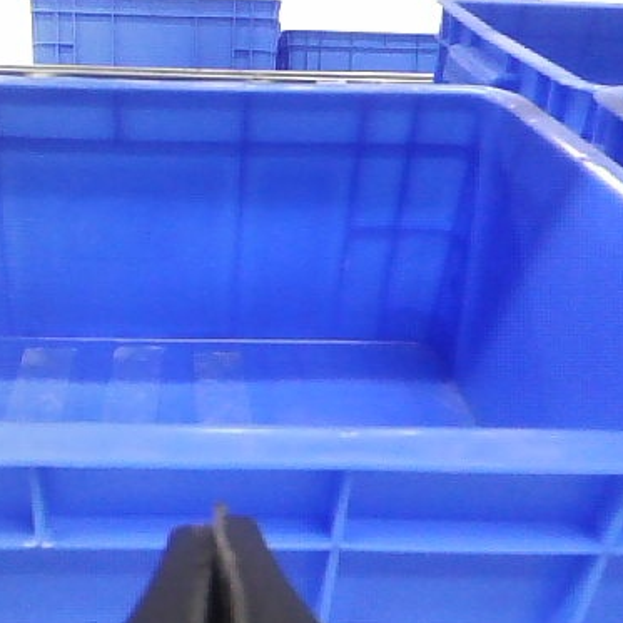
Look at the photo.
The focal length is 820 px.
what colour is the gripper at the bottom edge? dark grey or black
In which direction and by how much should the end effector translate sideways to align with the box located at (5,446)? 4.5 centimeters left or so.
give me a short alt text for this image Wrist camera view into an empty blue plastic crate, with more blue crates behind it.
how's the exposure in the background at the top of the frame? It's overexposed, with the background blown out to white.
